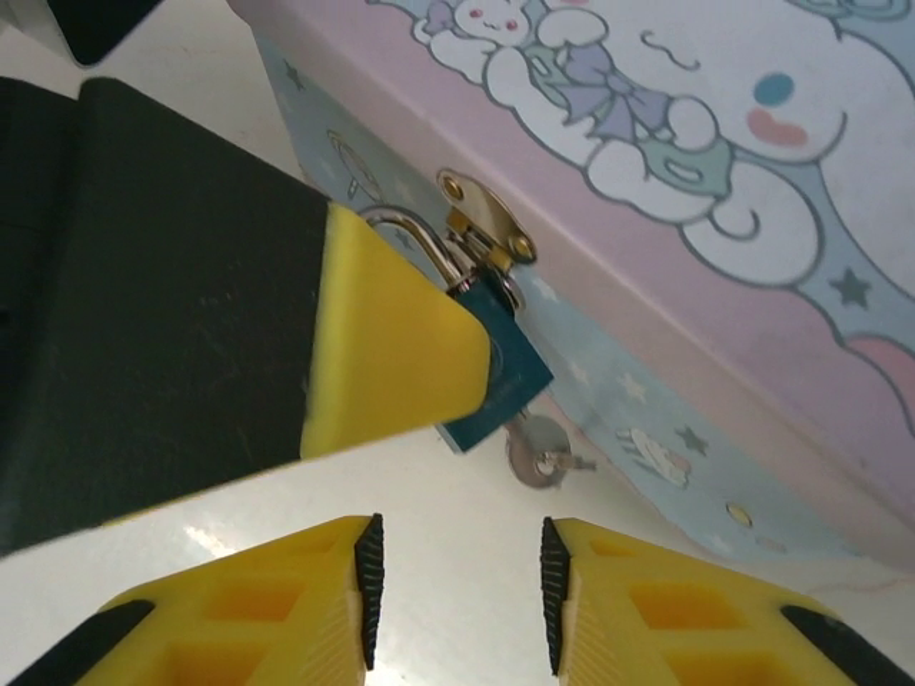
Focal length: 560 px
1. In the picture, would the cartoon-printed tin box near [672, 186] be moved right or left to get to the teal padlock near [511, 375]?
left
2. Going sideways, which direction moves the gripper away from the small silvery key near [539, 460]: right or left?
left
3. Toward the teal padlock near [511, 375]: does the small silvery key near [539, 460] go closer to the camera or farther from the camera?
closer
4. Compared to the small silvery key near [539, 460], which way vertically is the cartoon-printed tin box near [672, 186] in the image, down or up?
up
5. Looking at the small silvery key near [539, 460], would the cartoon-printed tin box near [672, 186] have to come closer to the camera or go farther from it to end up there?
farther
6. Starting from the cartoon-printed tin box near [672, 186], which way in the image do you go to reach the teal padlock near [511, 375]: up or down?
down
